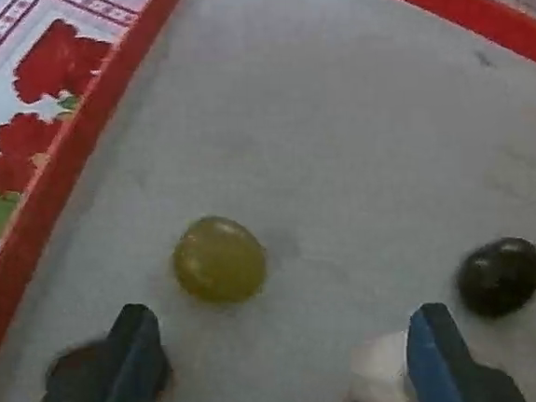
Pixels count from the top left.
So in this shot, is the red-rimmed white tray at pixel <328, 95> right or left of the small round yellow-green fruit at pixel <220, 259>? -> Right.
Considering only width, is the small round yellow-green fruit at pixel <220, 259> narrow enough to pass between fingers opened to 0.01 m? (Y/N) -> N.
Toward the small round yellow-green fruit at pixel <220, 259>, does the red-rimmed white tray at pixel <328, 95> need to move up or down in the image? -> Down.
